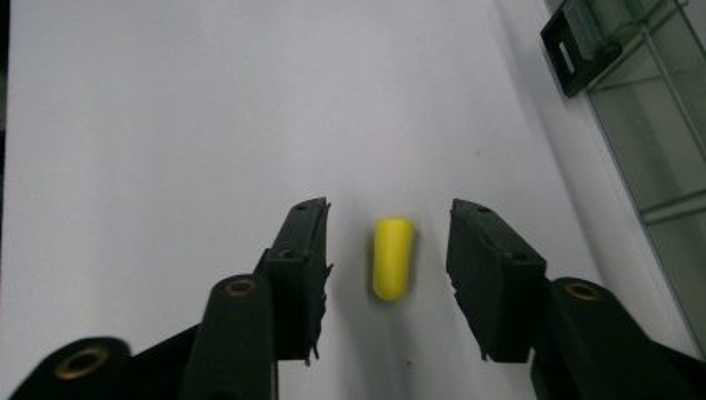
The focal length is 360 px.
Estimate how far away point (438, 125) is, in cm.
13.1
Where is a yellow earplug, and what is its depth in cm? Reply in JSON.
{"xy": [393, 229], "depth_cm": 11.0}
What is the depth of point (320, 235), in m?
0.084
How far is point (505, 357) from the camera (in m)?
0.071
